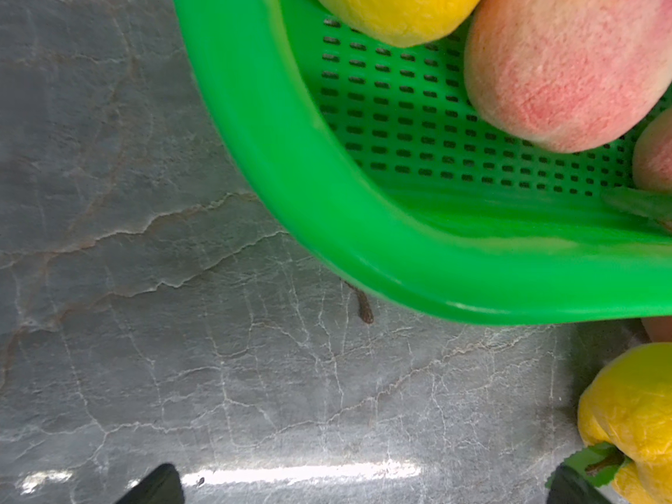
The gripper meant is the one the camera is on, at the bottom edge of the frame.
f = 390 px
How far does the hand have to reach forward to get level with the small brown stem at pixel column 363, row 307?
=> About 3.3 inches
